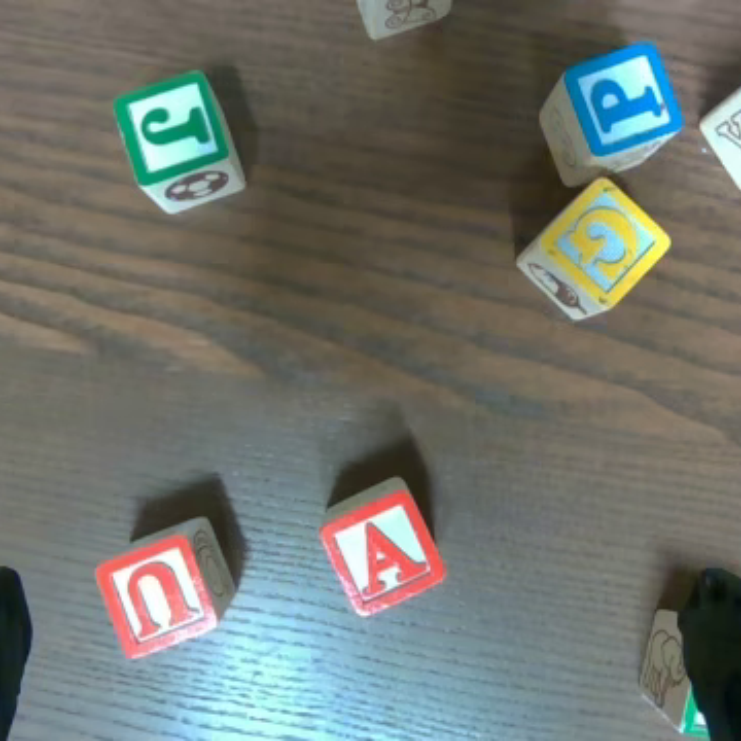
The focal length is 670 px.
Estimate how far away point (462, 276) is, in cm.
23.2
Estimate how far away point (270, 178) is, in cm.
23.5
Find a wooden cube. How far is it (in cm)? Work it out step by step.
Position in the image: (167, 583)
Opposite edges: (107, 611), (224, 566)
Size in the image = √((224 - 107)² + (611 - 566)²) = 125 px
Physical size ≈ 3.7 cm
Depth = focal length · physical size / size in the image = 670 · 3.7 / 125 = 19.8 cm
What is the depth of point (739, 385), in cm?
22.9
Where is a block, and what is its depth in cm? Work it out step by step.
Position in the image: (167, 114)
Opposite edges: (158, 82), (199, 205)
Size in the image = √((199 - 158)² + (205 - 82)²) = 130 px
Physical size ≈ 4.0 cm
Depth = focal length · physical size / size in the image = 670 · 4.0 / 130 = 20.6 cm
